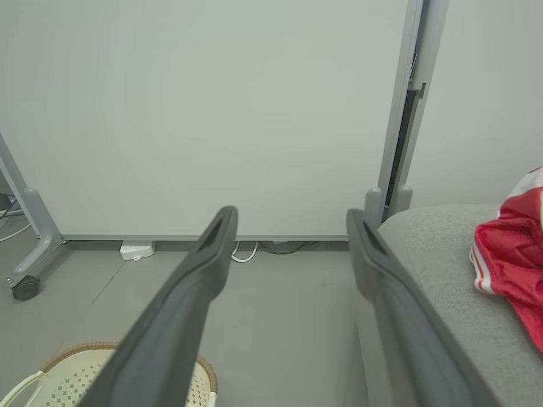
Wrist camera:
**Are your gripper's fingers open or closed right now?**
The gripper is open.

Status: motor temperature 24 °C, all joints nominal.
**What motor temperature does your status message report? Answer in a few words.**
24 °C

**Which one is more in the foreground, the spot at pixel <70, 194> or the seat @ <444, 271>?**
the seat @ <444, 271>

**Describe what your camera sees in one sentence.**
Two grey gripper fingers reach out over a grey floor, with white panels on metal frames ahead, a cream basket at the lower left and red and white fabric on a grey padded surface at the right.

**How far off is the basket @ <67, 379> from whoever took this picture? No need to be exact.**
around 47 centimetres

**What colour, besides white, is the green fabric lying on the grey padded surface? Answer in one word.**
Red

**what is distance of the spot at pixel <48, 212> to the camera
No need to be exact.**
around 83 centimetres

